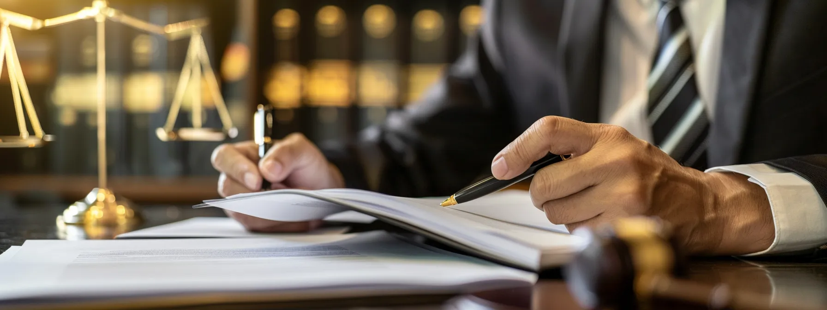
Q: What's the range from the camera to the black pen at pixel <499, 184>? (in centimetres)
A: about 49.6 cm
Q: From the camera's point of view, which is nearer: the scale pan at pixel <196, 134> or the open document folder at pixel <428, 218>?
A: the open document folder
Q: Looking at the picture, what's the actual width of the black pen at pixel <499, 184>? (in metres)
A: about 0.010 m
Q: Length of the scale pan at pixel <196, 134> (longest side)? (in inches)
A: about 3.3 in
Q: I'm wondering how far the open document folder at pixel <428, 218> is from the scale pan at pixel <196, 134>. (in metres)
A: about 0.435 m
